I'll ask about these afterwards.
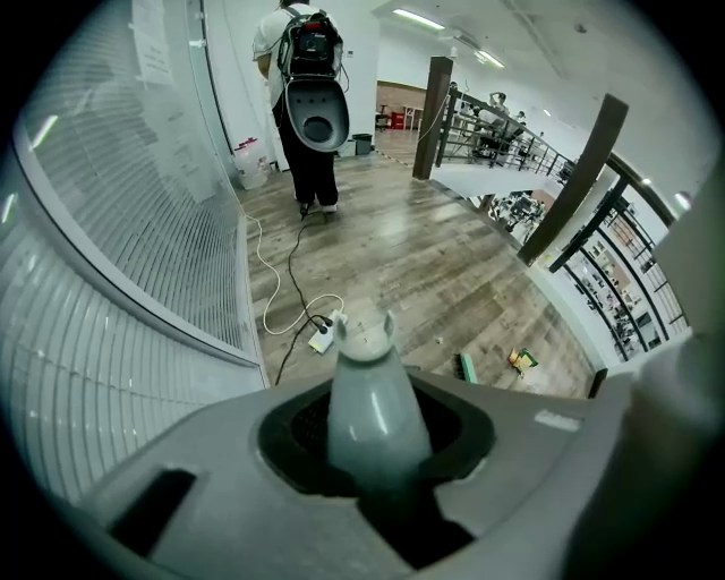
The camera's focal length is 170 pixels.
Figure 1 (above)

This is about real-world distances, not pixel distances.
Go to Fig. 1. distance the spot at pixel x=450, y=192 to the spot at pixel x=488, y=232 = 71.9 centimetres
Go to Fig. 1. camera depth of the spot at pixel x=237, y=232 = 106.4 centimetres
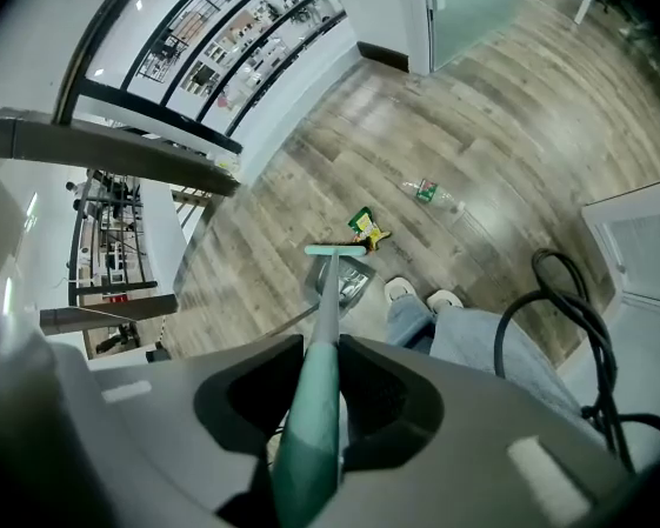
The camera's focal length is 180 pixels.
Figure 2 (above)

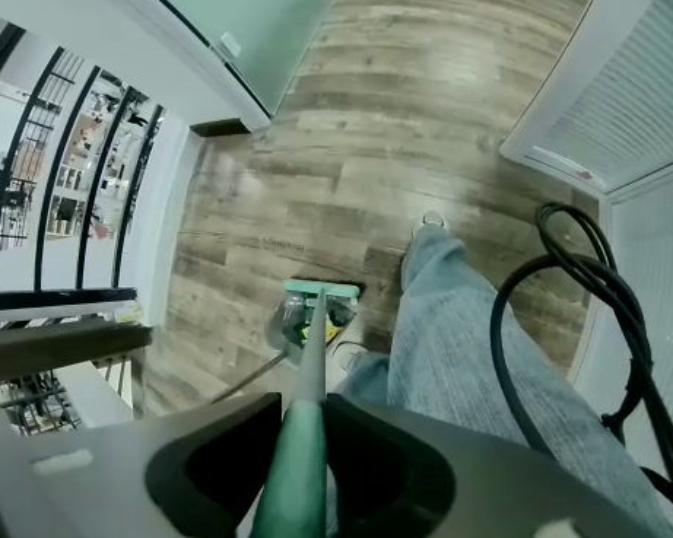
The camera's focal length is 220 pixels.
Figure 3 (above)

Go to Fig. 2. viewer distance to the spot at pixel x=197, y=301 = 129.0 centimetres
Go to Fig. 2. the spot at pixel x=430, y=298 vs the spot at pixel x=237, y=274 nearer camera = The spot at pixel x=430, y=298
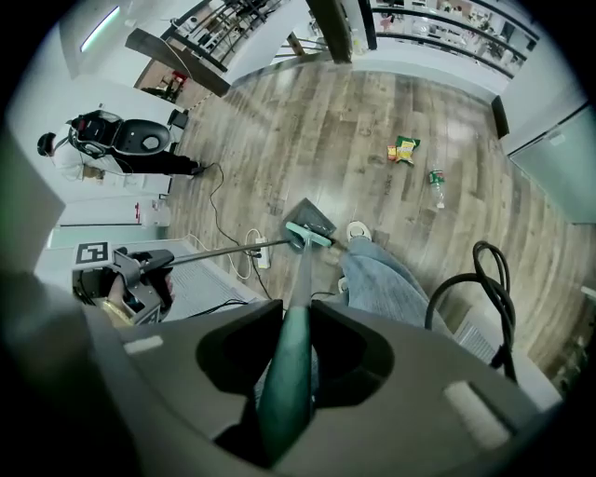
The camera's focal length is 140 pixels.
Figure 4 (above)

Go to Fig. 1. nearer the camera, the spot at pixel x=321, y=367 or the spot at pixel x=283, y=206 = The spot at pixel x=321, y=367
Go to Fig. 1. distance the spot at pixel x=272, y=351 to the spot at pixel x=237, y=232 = 94.4 centimetres
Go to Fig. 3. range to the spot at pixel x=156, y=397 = 92.2 centimetres
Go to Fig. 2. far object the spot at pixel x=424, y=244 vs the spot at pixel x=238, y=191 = The spot at pixel x=238, y=191
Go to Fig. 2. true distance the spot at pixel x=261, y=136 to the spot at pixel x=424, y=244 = 94.7 centimetres
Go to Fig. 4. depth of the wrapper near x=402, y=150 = 55.5 centimetres
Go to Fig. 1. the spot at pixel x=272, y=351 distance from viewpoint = 72.0 centimetres
